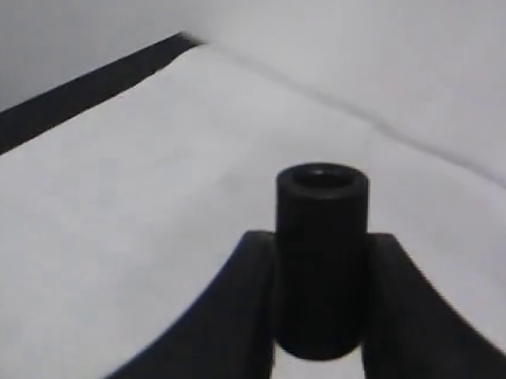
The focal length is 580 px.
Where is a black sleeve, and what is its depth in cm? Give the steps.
Pixel: (322, 211)
Opposite edges: (321, 163), (324, 360)
Size in pixels = sqrt((324 - 321)^2 + (360 - 163)^2) = 197 px
Actual size ≈ 3.5 cm
Distance from the camera = focal length * actual size / size in pixels = 580 * 3.5 / 197 = 10.3 cm
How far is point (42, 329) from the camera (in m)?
0.409
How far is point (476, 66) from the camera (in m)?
0.590
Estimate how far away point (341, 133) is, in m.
0.673
